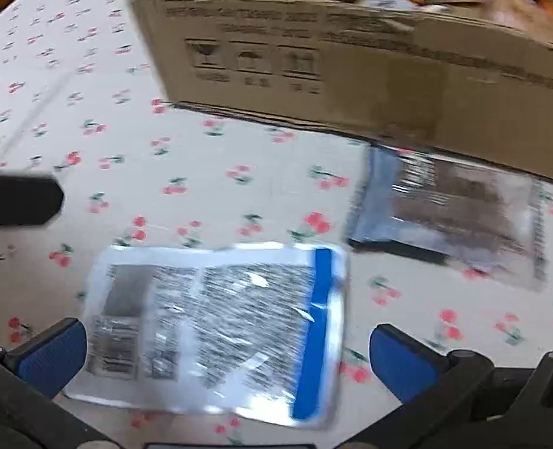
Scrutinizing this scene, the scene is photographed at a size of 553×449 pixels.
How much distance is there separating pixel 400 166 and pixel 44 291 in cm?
18.1

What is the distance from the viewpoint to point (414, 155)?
196 millimetres

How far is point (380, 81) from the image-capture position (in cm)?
18.5

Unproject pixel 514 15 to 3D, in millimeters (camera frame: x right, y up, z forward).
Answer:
(131, 110, 193)

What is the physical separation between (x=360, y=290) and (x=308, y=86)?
3.84 inches

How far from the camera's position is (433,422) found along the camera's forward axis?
66mm

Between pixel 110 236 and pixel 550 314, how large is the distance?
0.693 ft

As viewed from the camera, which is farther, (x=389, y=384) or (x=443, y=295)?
(x=443, y=295)

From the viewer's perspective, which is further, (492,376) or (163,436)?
(163,436)

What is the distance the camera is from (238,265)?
0.630 ft

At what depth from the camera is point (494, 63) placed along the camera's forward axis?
0.153 metres

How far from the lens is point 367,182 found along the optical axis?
0.197m

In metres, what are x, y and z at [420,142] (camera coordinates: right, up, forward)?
(0.072, 0.040, 0.208)

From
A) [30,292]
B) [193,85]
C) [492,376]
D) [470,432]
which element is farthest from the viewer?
[193,85]

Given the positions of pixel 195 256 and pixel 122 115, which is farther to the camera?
pixel 122 115

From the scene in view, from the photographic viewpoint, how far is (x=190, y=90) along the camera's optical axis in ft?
0.765

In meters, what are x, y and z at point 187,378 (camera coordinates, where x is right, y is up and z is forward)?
(-0.035, -0.062, 0.168)

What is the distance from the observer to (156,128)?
0.246 m

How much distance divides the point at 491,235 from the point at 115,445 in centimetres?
16.9

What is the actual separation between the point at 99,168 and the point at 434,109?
7.11 inches

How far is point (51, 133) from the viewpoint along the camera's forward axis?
25.8 cm

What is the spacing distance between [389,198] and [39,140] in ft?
0.718

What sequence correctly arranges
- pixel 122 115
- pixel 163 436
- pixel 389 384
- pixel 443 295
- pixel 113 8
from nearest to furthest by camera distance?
pixel 389 384, pixel 163 436, pixel 443 295, pixel 122 115, pixel 113 8
